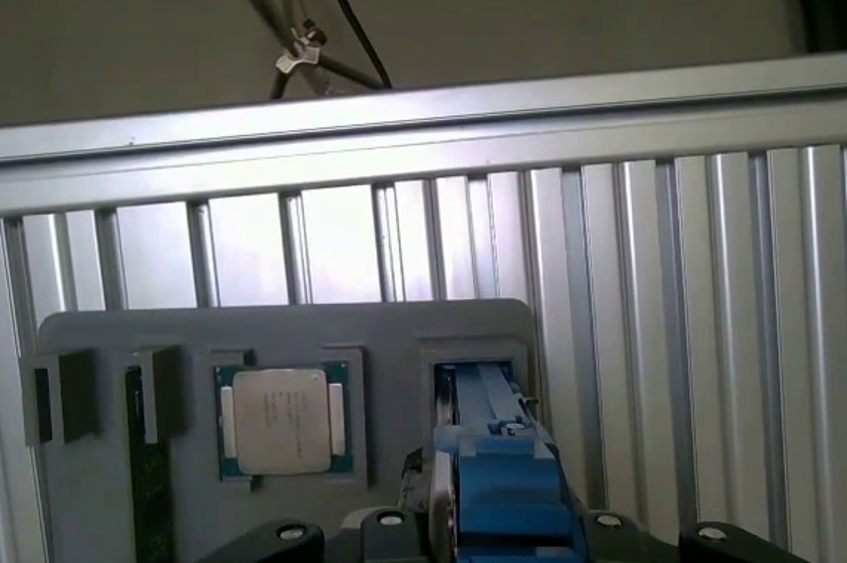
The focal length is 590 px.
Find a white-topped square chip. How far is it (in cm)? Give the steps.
Pixel: (279, 420)
Opposite edges: (278, 370), (284, 475)
Size in pixels = sqrt((284 - 278)**2 + (475 - 370)**2) = 105 px
True size ~ 4.2 cm
Depth = focal length * true size / size in pixels = 590 * 4.2 / 105 = 23.6 cm
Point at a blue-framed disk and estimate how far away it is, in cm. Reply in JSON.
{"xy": [502, 504], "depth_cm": 11.0}
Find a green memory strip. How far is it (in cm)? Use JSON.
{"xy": [152, 491], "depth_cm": 23.1}
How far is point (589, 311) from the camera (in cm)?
25.1
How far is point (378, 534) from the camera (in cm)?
10.7
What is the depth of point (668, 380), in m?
0.253
